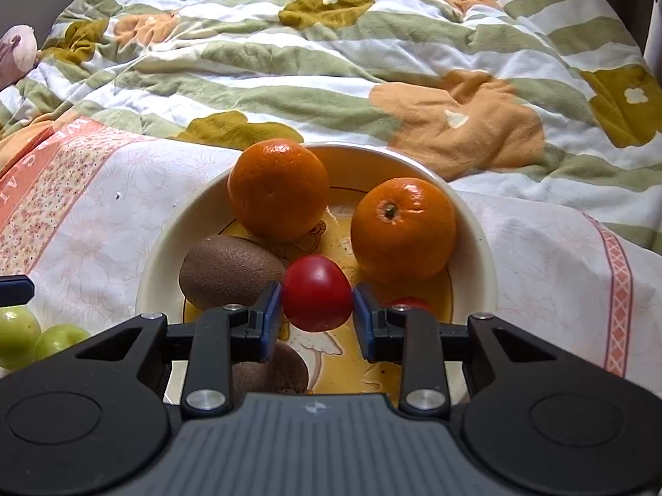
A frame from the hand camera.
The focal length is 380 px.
### If the box drawn around the mandarin at pixel <404, 223> is expanded until it covers the brown kiwi at pixel <223, 271> too, which vertical edge of the box stays where it was, the right or left one?
1: left 2: right
2: right

### If the brown kiwi at pixel <223, 271> is towed to the left on screen, is it being pulled toward the mandarin at pixel <404, 223>?
1: yes 2: no
2: no

### If the brown kiwi at pixel <223, 271> gets picked up only if it is not farther from the camera than the tomato at pixel <315, 293>, does the brown kiwi at pixel <223, 271> get picked up?
1: no 2: yes
1: no

